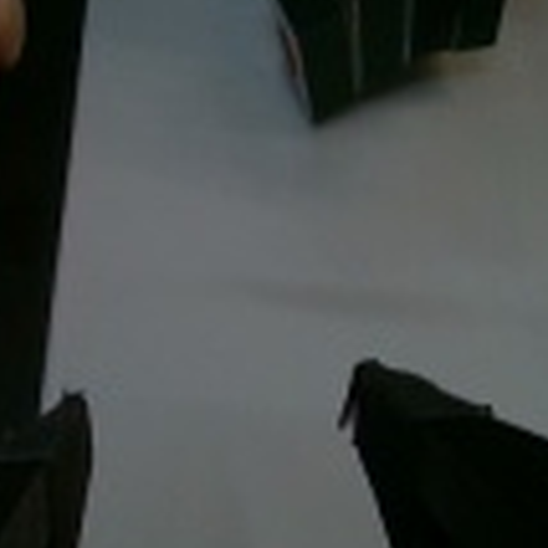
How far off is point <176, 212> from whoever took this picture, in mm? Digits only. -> 302
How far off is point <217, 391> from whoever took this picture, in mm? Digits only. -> 271
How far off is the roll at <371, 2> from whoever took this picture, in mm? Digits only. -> 304
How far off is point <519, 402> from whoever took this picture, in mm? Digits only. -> 285
